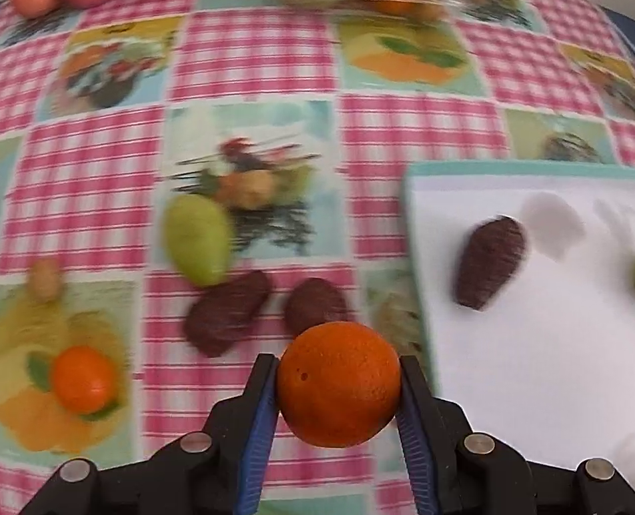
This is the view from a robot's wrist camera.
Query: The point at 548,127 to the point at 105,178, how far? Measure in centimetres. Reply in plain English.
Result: ~33 cm
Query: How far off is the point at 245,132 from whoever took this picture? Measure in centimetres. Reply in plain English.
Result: It's 26 cm away.
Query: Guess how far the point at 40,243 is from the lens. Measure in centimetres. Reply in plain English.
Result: Roughly 23 cm from the viewpoint.
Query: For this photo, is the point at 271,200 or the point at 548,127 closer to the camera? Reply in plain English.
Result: The point at 271,200 is the nearer one.
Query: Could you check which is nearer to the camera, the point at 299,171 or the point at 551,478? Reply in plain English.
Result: It's the point at 551,478.
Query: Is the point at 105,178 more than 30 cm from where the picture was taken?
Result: No
